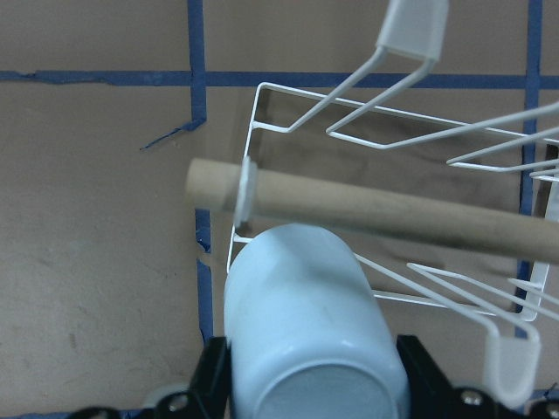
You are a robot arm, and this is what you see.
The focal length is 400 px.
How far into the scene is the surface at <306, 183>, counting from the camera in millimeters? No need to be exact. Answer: 110 mm
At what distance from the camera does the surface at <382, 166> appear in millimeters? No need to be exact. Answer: 287 mm
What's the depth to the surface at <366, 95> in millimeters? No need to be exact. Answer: 282 mm
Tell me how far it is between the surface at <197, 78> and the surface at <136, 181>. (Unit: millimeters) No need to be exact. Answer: 81 mm
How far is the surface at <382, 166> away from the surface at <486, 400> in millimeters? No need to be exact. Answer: 198 mm
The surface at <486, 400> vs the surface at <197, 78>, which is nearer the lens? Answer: the surface at <486, 400>
